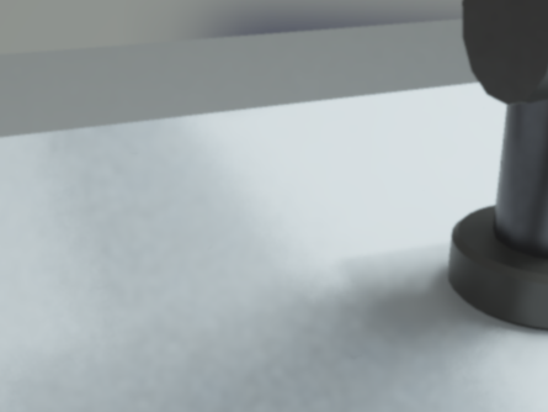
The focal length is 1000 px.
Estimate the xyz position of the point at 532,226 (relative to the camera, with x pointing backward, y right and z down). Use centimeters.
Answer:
(-56.3, 14.8, 1.2)

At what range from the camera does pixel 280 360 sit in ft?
1.72

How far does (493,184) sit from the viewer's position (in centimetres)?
77.8

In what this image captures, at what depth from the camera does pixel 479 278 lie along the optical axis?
568 millimetres

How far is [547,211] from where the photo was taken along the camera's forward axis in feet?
1.82

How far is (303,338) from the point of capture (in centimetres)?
54.7

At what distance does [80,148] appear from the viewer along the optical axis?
83.7cm

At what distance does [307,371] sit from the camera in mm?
515

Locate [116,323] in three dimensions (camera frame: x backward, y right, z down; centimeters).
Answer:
(-56.0, -8.8, 6.6)

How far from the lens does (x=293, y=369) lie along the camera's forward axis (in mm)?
517

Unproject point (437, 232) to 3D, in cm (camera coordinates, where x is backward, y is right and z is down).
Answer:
(-68.7, 11.4, 1.8)

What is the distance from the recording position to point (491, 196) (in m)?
0.75
